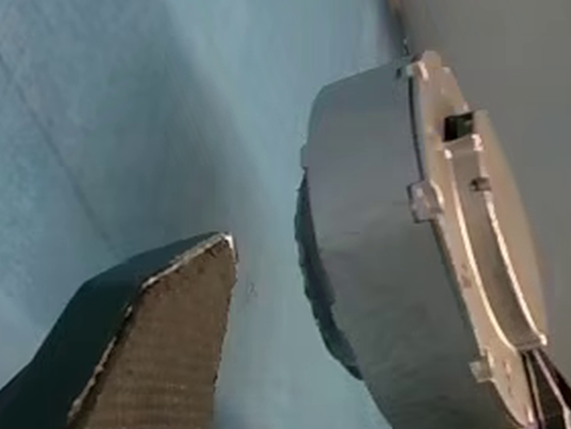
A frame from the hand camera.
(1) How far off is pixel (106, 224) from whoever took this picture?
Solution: 0.185 m
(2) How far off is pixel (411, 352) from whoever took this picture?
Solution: 0.125 m
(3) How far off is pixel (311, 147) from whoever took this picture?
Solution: 0.134 m
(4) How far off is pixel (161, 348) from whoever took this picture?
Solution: 0.086 m
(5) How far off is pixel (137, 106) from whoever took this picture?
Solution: 0.208 m
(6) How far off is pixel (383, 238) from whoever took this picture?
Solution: 0.118 m
